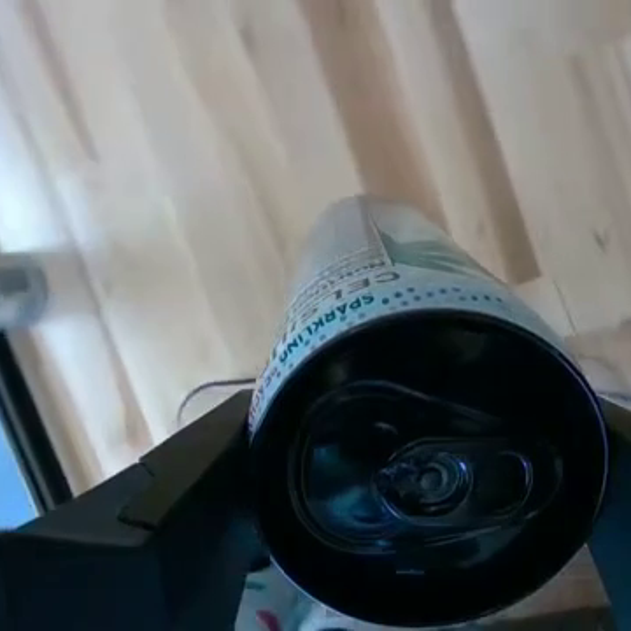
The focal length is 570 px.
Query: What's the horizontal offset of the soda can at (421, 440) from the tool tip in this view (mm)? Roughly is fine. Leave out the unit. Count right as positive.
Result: -3
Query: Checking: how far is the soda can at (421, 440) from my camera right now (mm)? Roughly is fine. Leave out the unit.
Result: 81
